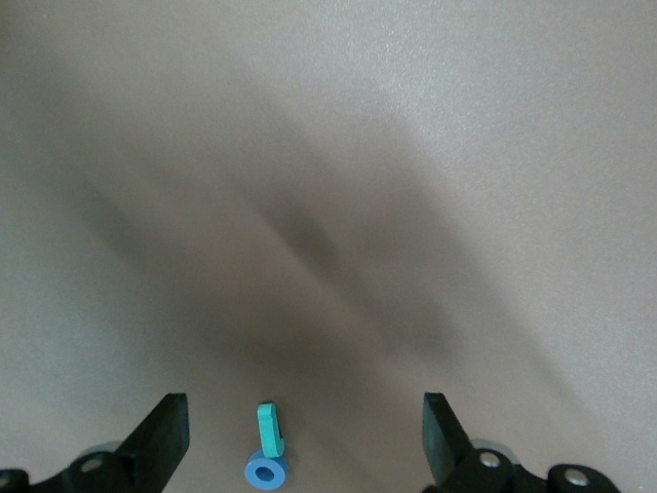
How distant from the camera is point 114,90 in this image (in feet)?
0.607

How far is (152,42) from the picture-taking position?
0.581 feet

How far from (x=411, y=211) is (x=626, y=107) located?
0.328 feet

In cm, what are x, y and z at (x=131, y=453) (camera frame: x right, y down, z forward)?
(-5.7, 5.8, 11.3)

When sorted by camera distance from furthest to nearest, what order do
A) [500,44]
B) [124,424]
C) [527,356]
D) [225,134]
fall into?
[124,424] → [527,356] → [225,134] → [500,44]

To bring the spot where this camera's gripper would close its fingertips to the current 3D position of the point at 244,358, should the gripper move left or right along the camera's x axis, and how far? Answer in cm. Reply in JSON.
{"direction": "left", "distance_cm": 3.9}

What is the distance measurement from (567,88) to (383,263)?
110 millimetres

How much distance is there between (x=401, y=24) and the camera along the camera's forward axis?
16.6cm

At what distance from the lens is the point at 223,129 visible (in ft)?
0.611

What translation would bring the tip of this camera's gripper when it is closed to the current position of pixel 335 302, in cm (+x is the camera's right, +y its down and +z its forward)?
(1.2, -3.5, 4.4)

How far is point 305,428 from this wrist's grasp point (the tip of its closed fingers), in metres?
0.083

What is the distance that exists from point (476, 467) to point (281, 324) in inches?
5.19

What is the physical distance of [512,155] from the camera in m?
0.178

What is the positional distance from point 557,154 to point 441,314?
92 mm

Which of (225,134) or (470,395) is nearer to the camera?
(225,134)

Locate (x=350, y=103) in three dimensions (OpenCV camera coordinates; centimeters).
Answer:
(0.8, -6.6, 17.8)

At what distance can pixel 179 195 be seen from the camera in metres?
0.198

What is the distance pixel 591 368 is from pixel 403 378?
0.098 m

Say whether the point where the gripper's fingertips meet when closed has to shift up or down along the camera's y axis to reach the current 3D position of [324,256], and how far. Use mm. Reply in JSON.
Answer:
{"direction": "up", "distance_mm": 60}

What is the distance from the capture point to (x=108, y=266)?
21.4 centimetres

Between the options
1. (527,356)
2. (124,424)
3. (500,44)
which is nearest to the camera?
(500,44)

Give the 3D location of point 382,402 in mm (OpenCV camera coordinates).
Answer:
(29, 85, 224)

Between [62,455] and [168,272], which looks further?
[62,455]

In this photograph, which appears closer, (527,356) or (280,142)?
(280,142)

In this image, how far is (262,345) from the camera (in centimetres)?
22.0

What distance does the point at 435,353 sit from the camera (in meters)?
0.212

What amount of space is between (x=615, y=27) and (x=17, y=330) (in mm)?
337
